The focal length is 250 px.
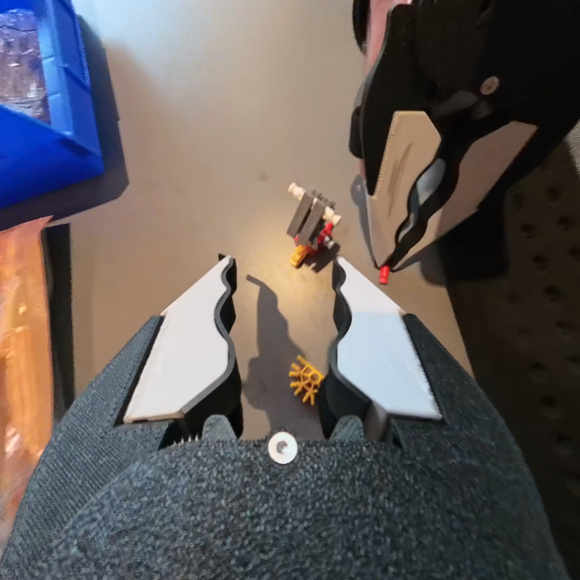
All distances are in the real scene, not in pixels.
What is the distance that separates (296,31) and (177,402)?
0.305 m

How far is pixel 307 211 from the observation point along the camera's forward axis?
0.136 meters

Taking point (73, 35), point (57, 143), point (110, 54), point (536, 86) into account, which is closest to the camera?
point (536, 86)

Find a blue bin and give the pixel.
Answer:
(42, 115)

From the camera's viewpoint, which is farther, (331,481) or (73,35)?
(73,35)

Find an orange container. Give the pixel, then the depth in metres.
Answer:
(16, 343), 0.198 metres

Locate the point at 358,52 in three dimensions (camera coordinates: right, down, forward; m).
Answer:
(0.059, -0.203, 0.213)

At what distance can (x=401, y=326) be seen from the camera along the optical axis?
0.286ft

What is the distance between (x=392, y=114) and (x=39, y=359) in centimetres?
28.8

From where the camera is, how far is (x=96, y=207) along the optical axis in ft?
0.746

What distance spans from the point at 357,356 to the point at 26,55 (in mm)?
348

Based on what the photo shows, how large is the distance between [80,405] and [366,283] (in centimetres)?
10.2

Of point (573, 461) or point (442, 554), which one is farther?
point (573, 461)

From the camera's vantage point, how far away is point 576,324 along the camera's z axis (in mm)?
160

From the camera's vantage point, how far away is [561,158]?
170 millimetres

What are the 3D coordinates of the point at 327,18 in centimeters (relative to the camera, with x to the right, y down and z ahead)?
(3.3, -24.0, 21.9)

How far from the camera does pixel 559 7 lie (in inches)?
3.29

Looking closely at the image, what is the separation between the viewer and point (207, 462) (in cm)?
5.0

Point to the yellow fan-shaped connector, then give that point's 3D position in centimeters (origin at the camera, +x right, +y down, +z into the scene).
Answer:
[305, 378], at (1.2, 6.7, 19.4)

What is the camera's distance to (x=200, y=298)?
0.328 ft
